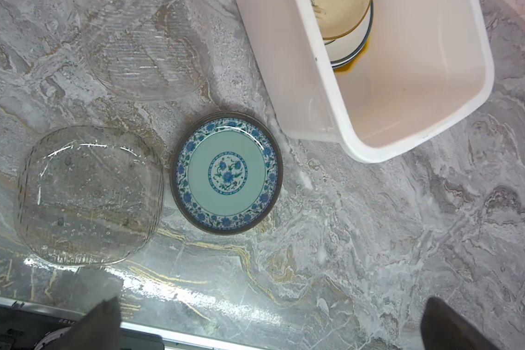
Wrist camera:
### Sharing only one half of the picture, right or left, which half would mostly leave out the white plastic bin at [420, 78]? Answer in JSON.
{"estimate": "left"}

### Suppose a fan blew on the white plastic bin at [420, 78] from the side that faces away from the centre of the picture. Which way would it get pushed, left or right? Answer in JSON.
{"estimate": "left"}

